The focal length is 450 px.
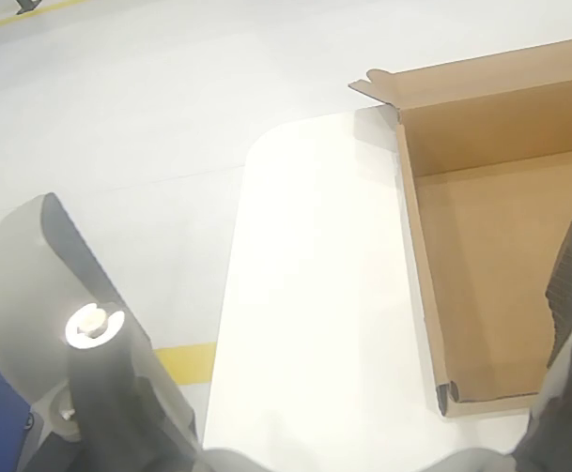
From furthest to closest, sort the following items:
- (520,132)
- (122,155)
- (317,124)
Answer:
(122,155) → (317,124) → (520,132)

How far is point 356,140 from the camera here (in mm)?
462

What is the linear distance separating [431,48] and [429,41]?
0.142 ft

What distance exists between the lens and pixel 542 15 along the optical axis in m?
1.53

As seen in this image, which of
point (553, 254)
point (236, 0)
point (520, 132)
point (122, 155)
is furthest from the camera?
point (236, 0)

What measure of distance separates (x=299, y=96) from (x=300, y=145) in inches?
50.79

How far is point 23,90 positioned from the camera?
7.995 ft

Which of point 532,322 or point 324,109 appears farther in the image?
point 324,109

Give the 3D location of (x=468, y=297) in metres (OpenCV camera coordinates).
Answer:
(0.134, 0.046, 0.321)

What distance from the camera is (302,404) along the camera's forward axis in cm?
32.6

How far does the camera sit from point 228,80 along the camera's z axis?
6.243 feet

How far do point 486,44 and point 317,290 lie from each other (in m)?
1.55

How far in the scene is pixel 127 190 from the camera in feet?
5.59

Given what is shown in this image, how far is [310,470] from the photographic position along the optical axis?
0.30 metres

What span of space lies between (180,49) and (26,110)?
0.81 m

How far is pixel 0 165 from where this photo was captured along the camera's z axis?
2076 mm

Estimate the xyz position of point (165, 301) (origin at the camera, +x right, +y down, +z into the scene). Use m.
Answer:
(-0.341, 0.186, 1.365)

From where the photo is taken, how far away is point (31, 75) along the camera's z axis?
2.52m

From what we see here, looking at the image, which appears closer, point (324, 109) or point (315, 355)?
point (315, 355)

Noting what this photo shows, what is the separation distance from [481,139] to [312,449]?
277 mm

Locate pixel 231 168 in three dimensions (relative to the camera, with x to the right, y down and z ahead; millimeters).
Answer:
(-187, -235, 1587)

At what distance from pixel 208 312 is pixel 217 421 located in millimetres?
970

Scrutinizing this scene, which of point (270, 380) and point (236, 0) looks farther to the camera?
point (236, 0)
